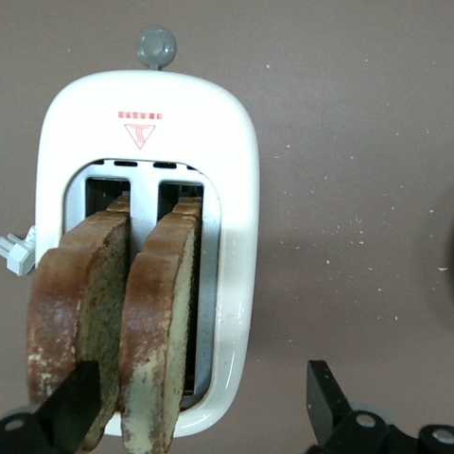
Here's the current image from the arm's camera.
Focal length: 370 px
Is the bread at (x=162, y=286) left or right of the gripper, and by how much? Answer in a sentence.
The side-to-side move that centers the gripper on the bread at (x=162, y=286) is 1.5 cm left.
My hand camera: how far up or down to the bread at (x=162, y=286) from my aim? Answer in a sentence.
According to the wrist camera, the bread at (x=162, y=286) sits relative to the claw's center line at 4.3 cm up.
Looking at this photo, what's the depth of the bread at (x=162, y=286)? Answer in a sentence.
Relative to the camera, the bread at (x=162, y=286) sits at a depth of 14.2 cm.
